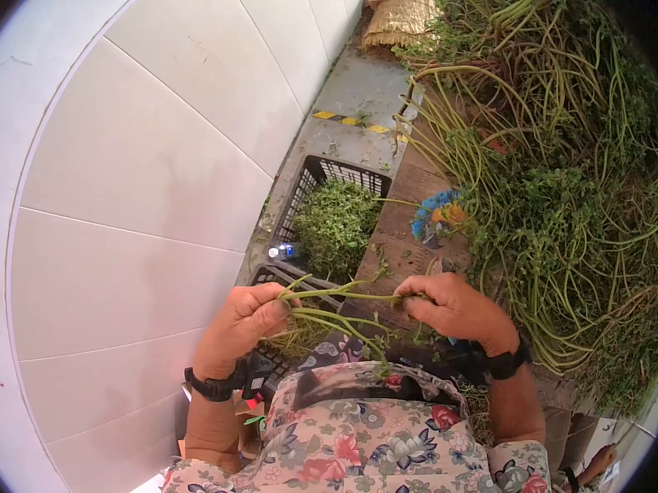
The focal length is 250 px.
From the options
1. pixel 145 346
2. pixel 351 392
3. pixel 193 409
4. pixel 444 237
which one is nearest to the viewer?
pixel 193 409

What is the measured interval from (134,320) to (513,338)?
3.222ft

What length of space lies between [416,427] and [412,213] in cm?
29.8

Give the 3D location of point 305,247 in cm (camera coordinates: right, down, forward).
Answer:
(-9.2, 0.3, 100.2)

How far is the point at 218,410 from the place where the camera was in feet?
0.78

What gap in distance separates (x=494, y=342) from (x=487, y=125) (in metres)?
0.39

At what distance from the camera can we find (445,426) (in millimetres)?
212

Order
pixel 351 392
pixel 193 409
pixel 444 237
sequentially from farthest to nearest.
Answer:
pixel 444 237, pixel 351 392, pixel 193 409

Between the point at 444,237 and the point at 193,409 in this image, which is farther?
the point at 444,237

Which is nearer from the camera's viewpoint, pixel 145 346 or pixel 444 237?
pixel 444 237

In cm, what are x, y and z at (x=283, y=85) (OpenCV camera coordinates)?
(-18.8, -70.1, 92.3)

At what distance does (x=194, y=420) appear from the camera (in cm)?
22.5

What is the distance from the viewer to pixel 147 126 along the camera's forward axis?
18.23 inches

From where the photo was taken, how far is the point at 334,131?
3.895 feet

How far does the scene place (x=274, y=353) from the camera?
1.12 meters

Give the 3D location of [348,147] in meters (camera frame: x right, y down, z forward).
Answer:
(0.097, -0.485, 1.178)

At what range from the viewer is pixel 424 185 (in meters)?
0.38

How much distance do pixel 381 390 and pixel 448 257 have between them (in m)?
0.22

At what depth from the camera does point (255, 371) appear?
0.868 ft

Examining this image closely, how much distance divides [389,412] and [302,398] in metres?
0.14

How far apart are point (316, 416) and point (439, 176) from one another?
385 millimetres

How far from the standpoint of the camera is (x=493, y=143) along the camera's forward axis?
0.36 metres
